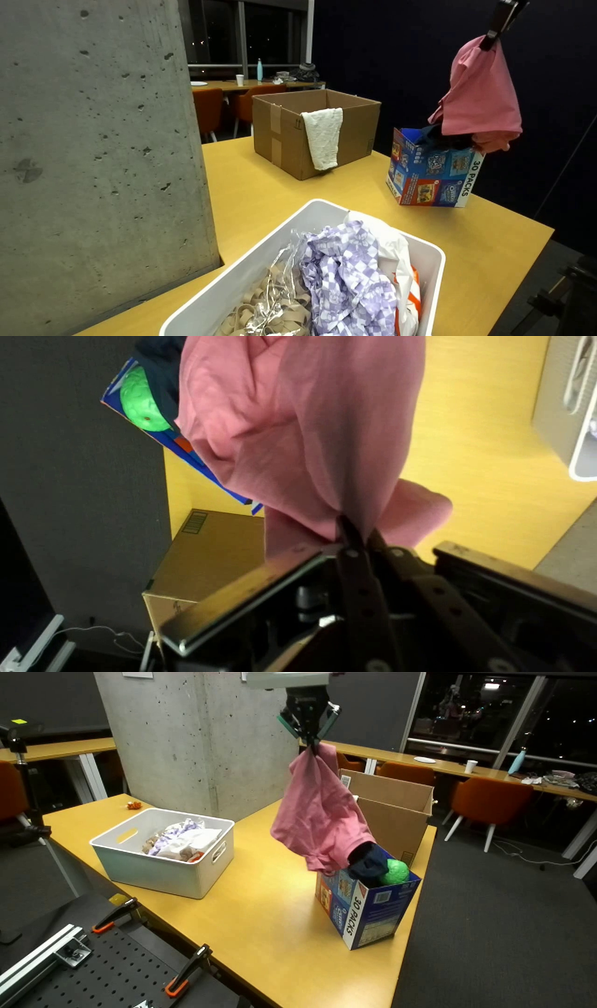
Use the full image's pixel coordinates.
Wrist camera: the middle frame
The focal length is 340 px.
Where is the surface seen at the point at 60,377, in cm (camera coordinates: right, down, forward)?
(-101.1, -53.9, 145.5)

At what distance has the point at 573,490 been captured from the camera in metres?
0.693

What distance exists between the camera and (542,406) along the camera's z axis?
22.43 inches

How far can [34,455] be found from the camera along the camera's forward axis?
5.660ft

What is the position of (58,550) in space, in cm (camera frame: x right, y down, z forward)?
(-152.0, 29.3, 217.0)

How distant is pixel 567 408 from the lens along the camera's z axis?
494 millimetres

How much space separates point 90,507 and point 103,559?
43.5 centimetres

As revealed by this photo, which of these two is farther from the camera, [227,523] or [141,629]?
[141,629]

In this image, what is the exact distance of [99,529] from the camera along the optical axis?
2019 millimetres

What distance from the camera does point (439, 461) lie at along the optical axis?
688 mm

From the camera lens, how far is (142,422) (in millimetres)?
436

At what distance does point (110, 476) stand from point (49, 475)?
1.132 ft

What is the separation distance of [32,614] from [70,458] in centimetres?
142.0

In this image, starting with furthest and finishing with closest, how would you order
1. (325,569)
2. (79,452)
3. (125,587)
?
(125,587) > (79,452) > (325,569)

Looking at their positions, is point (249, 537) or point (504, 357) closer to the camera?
point (504, 357)

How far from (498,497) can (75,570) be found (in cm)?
250.1

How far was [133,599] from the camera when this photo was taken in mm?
2428
